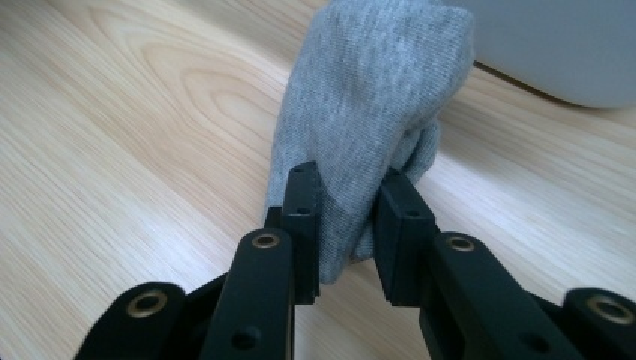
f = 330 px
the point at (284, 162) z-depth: 0.10 metres
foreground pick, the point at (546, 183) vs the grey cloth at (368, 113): the grey cloth at (368, 113)
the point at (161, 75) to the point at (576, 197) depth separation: 0.04 metres
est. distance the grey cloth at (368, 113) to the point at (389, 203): 0.02 metres
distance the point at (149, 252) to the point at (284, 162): 0.08 metres
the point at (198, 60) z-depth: 0.16 metres
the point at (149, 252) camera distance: 0.14 metres
